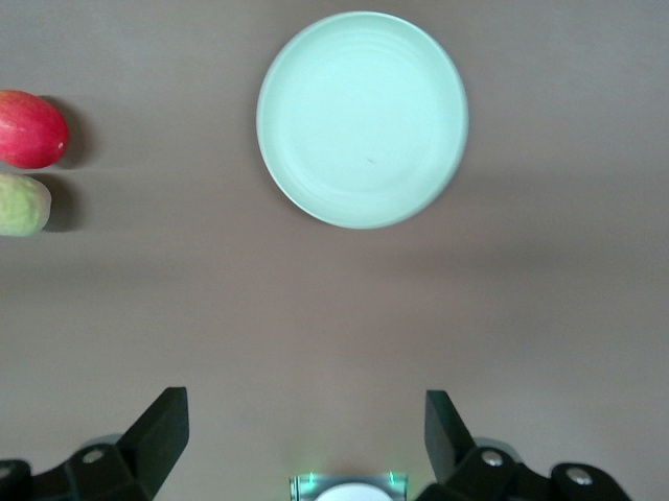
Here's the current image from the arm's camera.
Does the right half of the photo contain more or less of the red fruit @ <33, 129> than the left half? less
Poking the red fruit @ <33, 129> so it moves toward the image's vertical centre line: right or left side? left
